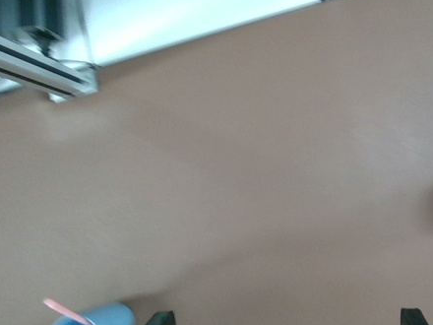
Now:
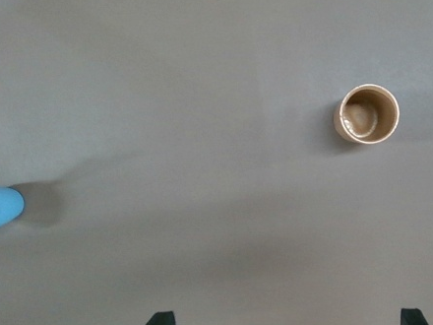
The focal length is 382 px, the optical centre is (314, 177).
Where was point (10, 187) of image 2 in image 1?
[120, 302]
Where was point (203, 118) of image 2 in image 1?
[307, 210]
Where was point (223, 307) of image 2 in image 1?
out of view
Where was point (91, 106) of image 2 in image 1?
[194, 211]
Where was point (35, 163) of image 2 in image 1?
[143, 274]
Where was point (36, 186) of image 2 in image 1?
[144, 297]
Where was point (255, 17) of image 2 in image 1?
[350, 103]
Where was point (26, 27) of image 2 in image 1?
[130, 142]
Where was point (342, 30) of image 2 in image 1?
out of view
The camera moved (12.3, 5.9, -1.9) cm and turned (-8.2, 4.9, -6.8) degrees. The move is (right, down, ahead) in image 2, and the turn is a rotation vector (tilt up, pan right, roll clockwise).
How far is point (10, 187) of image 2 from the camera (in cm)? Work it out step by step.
In image 1: (120, 302)
Lens distortion: too large to triangulate
Estimated depth ≈ 65.7 cm
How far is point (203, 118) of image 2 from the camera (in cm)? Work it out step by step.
In image 1: (307, 210)
Lens distortion: small
Corrected for the turn = (307, 210) rotated by (8.2, -4.9, 6.8) degrees = (274, 152)
Disparity in x = 274 - 203 = 71 px
Pixels from centre = 274 - 314 = -40 px
Depth = (focal length × move right - pixels from centre × move ahead) / disparity = (382 × 12.3 - (-40) × (-1.9)) / 71 = (4698.6 - 76) / 71 = 4622.6 / 71 = 65.1 cm
